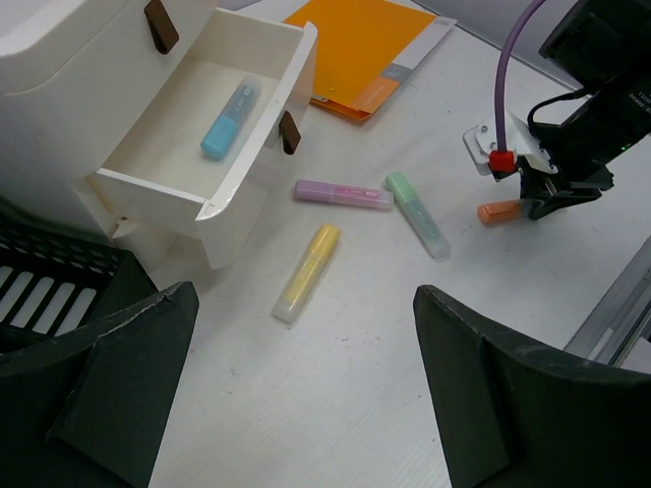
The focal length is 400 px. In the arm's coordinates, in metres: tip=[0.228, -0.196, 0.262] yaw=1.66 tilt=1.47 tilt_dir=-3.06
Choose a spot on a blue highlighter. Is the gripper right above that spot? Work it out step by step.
Blue highlighter: at (216, 144)
Spot straight below the gripper: (294, 419)
Offset right in the image ≈ -0.087 m
Offset up in the image ≈ 0.228 m
Image right, in the arm's axes = (cos(yaw), sin(yaw)) = (cos(1.66), sin(1.66)) = (-0.089, 0.996)
Image up, in the arm's axes = (-sin(yaw), cos(yaw)) = (-0.996, -0.089)
Move = offset right × image right + offset up × image up = -0.087 × (-0.089, 0.996) + 0.228 × (-0.996, -0.089) = (-0.219, -0.107) m
Goal = tip + move = (0.228, -0.196) + (-0.219, -0.107) = (0.009, -0.303) m
Distance to move = √((-0.219)² + (-0.107)²) = 0.244 m
Lined up (within 0.02 m)? 0.244 ≥ 0.02, so no
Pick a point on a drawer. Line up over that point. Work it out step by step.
Drawer: at (161, 147)
Spot straight below the gripper: (294, 419)
Offset right in the image ≈ -0.145 m
Offset up in the image ≈ 0.233 m
Image right, in the arm's axes = (cos(yaw), sin(yaw)) = (cos(1.66), sin(1.66)) = (-0.089, 0.996)
Image up, in the arm's axes = (-sin(yaw), cos(yaw)) = (-0.996, -0.089)
Move = offset right × image right + offset up × image up = -0.145 × (-0.089, 0.996) + 0.233 × (-0.996, -0.089) = (-0.219, -0.165) m
Goal = tip + move = (0.228, -0.196) + (-0.219, -0.165) = (0.009, -0.361) m
Distance to move = √((-0.219)² + (-0.165)²) = 0.274 m
Already lined up (within 0.02 m)? 0.274 ≥ 0.02, so no
